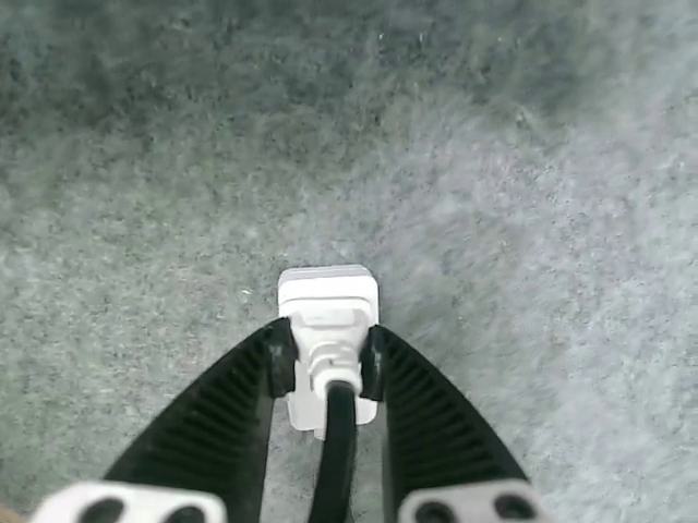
Input: how far away is the surface at (x=569, y=251) from the camera in this shot
(a) 189mm
(b) 127mm
Output: a
Input: camera to the surface at (x=611, y=33) distance pls
(a) 81mm
(b) 168mm
Output: b
Input: From where this photo was taken, how far away is the surface at (x=26, y=172)?
(a) 140mm
(b) 237mm
Output: a
